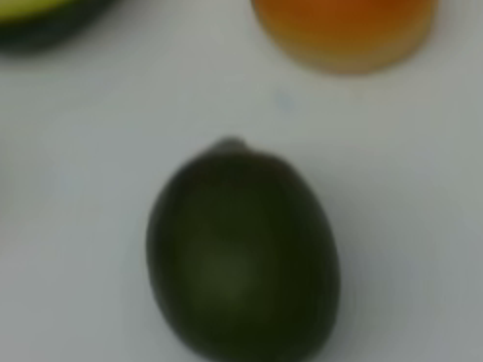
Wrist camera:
Input: Is the width of the green fruit @ (240, 240) above 0.025 meters?
Output: Yep.
